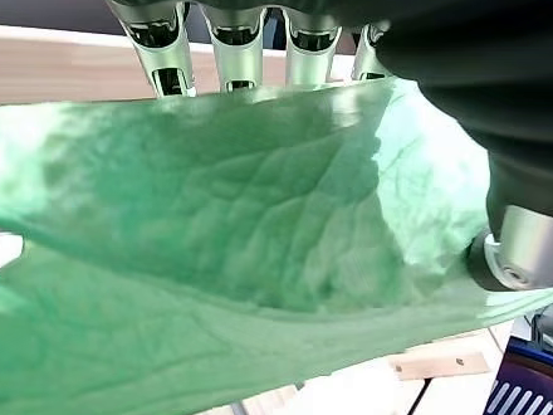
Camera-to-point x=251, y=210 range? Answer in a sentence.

The range from the camera to point x=251, y=210 is 0.107m.

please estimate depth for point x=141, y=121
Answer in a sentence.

The distance from the camera to point x=141, y=121 is 0.111m.

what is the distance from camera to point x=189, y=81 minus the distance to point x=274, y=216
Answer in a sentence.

Relative to point x=274, y=216, point x=189, y=81 is further back by 0.026m.

